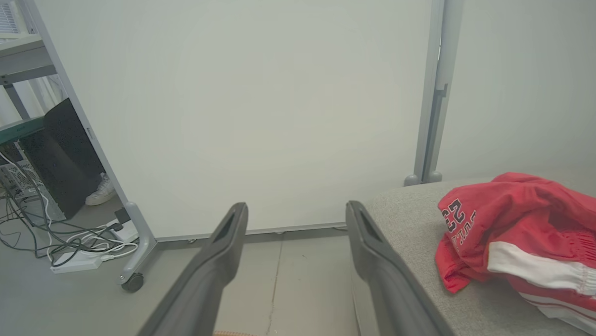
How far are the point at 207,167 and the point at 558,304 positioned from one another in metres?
0.788

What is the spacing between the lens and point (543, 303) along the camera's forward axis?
22.3 cm

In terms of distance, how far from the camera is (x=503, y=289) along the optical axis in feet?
0.836

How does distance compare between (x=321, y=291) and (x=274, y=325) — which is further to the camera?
(x=321, y=291)

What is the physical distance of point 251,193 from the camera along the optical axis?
0.812 m

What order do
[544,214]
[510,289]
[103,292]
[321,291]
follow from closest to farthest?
[544,214]
[510,289]
[321,291]
[103,292]

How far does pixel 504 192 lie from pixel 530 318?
13.0 cm

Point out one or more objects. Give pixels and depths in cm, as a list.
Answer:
- seat [412, 217]: 41.0 cm
- computer tower [62, 158]: 126.7 cm

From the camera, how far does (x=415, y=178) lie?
0.786 metres

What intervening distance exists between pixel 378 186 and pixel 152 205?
30.93 inches

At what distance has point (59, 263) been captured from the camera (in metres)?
0.900

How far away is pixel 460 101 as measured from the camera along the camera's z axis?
69.3 cm

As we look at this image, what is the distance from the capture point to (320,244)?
884 millimetres

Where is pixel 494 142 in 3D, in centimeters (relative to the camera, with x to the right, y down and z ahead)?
(59.9, -7.8, 74.1)

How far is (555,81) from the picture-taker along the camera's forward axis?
655 millimetres

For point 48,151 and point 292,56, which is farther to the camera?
point 48,151

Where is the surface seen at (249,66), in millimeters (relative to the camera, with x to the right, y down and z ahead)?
(-129, -264, 654)

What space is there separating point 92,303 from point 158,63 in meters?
0.794
